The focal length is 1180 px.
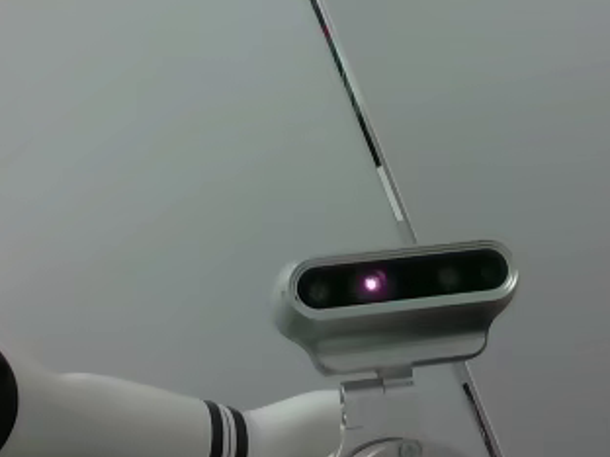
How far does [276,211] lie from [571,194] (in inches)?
6.87

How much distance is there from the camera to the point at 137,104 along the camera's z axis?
701 mm

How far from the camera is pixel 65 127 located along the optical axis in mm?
699

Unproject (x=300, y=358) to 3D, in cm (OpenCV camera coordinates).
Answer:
(-0.3, 7.5, 68.7)

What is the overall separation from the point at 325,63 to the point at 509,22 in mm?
114

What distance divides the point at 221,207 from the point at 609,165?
0.756ft

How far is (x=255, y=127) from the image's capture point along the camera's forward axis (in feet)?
2.294

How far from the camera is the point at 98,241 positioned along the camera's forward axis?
2.274 ft

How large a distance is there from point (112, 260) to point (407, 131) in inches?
7.42

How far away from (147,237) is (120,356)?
70 mm

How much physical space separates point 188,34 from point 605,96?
25.2 cm

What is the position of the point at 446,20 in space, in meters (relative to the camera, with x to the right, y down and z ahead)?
(0.085, -0.125, 0.704)

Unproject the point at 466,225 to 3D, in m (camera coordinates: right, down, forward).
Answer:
(0.095, -0.002, 0.693)

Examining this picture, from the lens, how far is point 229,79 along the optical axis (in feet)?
2.303

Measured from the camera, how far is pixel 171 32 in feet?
2.311

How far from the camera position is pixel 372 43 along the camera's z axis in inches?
27.69

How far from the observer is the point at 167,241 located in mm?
693

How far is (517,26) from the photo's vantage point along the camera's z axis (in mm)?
704
